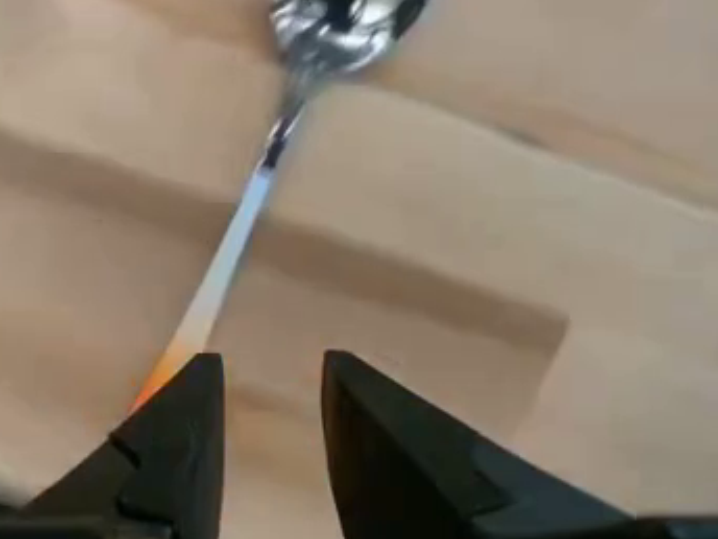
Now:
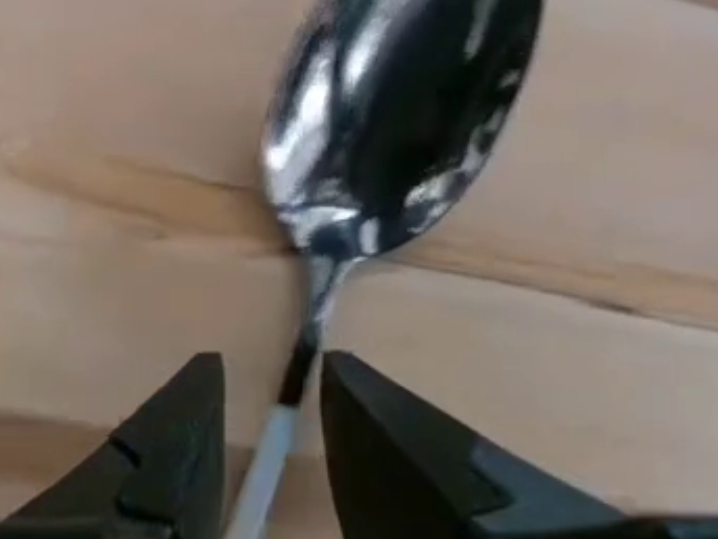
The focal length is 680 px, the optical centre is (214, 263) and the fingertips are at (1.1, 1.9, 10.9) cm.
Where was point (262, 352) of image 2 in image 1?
[249, 135]
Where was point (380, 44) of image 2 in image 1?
out of view
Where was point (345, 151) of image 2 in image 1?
out of view
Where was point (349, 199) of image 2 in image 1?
[325, 18]
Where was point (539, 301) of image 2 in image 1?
[471, 129]
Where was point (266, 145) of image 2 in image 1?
out of view
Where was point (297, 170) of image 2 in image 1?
out of view
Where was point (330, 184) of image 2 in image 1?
[311, 0]
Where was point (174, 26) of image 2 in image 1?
out of view
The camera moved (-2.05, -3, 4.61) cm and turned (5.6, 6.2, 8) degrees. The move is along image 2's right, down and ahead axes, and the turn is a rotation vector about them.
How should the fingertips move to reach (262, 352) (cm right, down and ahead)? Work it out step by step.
Match in image 1: (249, 135)
Lens distortion: small
Corrected for the turn = (249, 135) rotated by (-5.6, -6.2, -8) degrees = (162, 204)
Parallax in y = 204 - 352 = -148 px
Pixels from centre = 204 - 263 = -59 px
Depth = (focal length · move down - pixels from centre · move ahead) / parallax = (680 · (-3) - (-59) · 4.61) / (-148) = (-2040 - (-271.99)) / (-148) = -1768.01 / (-148) = 11.9 cm
Right of the camera = (x - centre x) · depth / focal length = (262 - 214) · 11.9 / 680 = 0.8 cm
Down from the camera = (y - centre y) · depth / focal length = (352 - 263) · 11.9 / 680 = 1.6 cm
From the fingertips = (right, down, depth) - fingertips = (0.8, 1.6, 11.9) - (1.1, 1.9, 10.9) = (-0.3, -0.3, 1.0) cm
Would the fingertips close on that exact spot? maybe
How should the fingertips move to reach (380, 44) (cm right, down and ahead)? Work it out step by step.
Match in image 1: out of view, so can't triangulate
Depth by eye ≈ 9.6 cm
Right of the camera = (x - centre x) · depth / focal length = (380 - 214) · 9.6 / 680 = 2.3 cm
Down from the camera = (y - centre y) · depth / focal length = (44 - 263) · 9.6 / 680 = -3.1 cm
From the fingertips = (right, down, depth) - fingertips = (2.3, -3.1, 9.6) - (1.1, 1.9, 10.9) = (1.2, -5.0, -1.3) cm
Would the fingertips close on that exact spot? no
